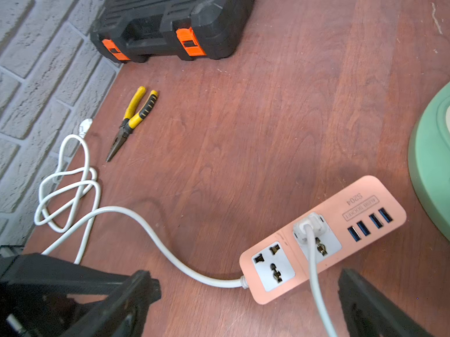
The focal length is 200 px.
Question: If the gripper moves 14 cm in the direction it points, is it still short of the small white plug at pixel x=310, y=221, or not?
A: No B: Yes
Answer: A: No

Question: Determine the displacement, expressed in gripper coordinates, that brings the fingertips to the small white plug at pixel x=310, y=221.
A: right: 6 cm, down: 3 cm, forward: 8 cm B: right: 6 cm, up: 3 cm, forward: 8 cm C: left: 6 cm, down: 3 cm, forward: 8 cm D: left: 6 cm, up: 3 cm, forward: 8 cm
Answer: A: right: 6 cm, down: 3 cm, forward: 8 cm

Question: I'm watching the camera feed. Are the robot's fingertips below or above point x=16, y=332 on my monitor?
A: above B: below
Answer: A: above

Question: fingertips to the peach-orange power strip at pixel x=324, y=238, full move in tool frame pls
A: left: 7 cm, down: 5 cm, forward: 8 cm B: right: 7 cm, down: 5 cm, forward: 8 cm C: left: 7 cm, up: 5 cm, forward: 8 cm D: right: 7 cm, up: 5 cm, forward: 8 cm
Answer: B: right: 7 cm, down: 5 cm, forward: 8 cm

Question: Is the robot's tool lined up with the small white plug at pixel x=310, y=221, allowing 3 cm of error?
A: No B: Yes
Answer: A: No

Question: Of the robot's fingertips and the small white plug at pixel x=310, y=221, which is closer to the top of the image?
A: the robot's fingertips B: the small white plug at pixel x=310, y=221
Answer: B: the small white plug at pixel x=310, y=221

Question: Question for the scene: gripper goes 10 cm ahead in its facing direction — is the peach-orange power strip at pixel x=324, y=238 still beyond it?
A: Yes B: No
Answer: B: No

